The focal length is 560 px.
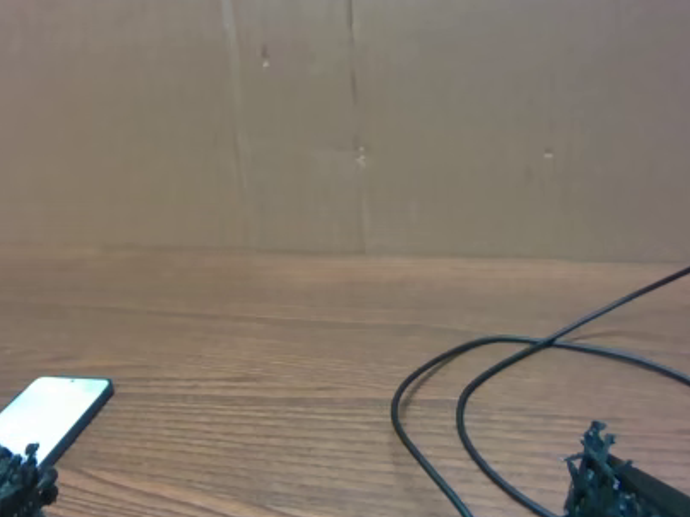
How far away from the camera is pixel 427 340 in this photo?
18.79 inches

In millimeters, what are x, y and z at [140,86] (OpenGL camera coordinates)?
(-247, 209, -659)

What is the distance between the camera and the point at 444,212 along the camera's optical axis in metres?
0.623

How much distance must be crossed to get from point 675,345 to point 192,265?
1.651 ft

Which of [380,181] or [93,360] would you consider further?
[380,181]

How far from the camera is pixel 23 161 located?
2.456ft

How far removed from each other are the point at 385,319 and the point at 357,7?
31.5 cm

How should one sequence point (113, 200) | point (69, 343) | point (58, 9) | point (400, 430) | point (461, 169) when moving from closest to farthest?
1. point (400, 430)
2. point (69, 343)
3. point (461, 169)
4. point (58, 9)
5. point (113, 200)

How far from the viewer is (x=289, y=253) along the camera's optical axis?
0.685 meters

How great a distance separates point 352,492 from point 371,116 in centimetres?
40.2

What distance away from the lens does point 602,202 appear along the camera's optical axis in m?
0.576

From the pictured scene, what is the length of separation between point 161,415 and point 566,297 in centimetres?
37.4

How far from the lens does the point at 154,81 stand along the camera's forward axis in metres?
0.652

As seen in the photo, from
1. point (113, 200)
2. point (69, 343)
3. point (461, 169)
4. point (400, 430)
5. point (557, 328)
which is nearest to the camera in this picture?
point (400, 430)

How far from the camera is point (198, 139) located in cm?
66.6

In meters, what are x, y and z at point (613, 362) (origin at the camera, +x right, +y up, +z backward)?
(0.202, -0.079, -0.431)

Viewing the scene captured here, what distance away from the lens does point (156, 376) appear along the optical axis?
17.98 inches

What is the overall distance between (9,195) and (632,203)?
805 millimetres

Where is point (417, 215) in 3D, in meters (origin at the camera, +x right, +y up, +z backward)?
(0.080, 0.047, -0.632)

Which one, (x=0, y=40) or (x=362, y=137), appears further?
(x=0, y=40)

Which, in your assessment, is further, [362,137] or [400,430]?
[362,137]

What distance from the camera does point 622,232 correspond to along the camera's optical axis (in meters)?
0.582

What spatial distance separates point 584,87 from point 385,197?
22.3cm
